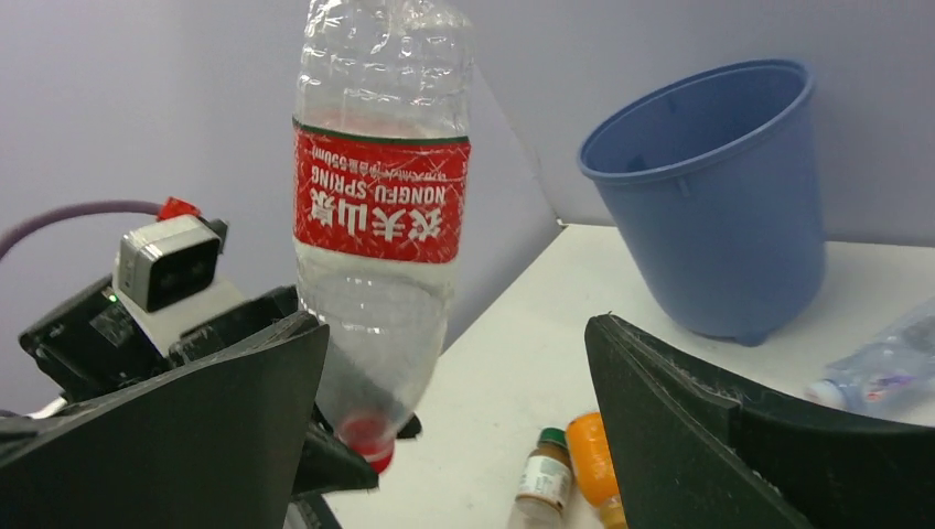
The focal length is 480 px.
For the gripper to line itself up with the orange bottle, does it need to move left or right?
right
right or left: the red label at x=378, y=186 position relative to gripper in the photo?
left
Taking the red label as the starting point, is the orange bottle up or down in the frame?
down
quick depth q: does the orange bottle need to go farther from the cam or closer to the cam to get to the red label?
closer
